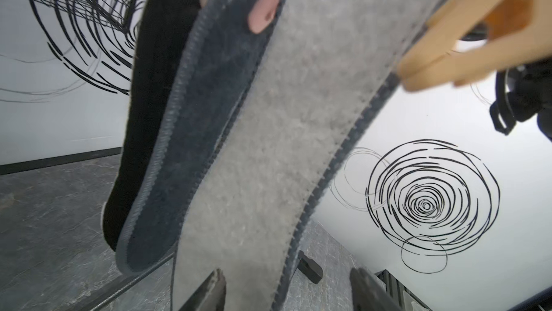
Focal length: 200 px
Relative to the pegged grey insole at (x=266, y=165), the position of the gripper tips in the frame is lower.
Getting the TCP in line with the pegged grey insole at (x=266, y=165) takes 1 centimeter to the left and 4 centimeters up.
